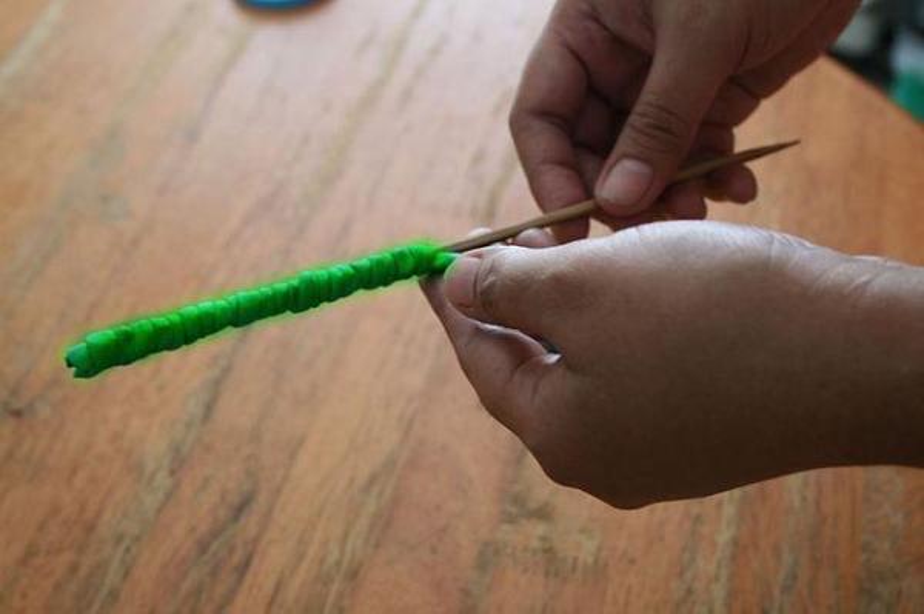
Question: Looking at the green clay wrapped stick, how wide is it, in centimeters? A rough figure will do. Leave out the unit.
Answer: 1

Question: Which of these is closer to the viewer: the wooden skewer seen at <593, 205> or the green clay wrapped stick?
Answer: green clay wrapped stick

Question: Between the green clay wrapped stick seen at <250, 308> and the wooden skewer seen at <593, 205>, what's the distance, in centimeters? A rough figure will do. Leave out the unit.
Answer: 14

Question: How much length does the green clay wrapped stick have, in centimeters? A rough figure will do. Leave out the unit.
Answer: 12

